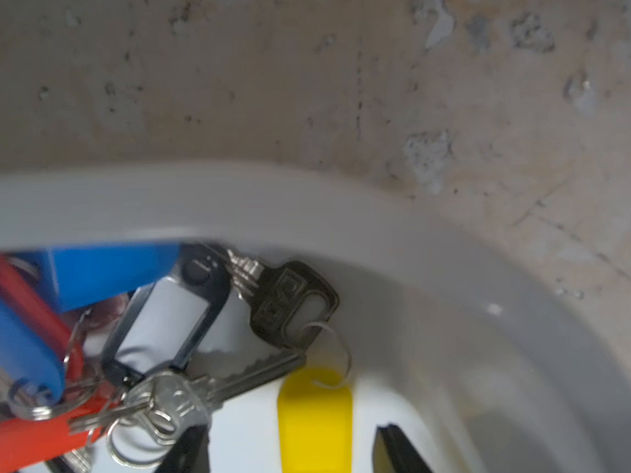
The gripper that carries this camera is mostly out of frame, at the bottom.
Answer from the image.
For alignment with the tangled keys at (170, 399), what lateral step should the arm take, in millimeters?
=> Should be 32 millimeters left.
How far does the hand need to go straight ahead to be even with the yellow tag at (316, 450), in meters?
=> 0.01 meters ahead.
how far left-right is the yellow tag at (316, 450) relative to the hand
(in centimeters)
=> Approximately 1 centimeter right.
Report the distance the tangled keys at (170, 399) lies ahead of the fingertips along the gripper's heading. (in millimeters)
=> 16 millimeters or so.
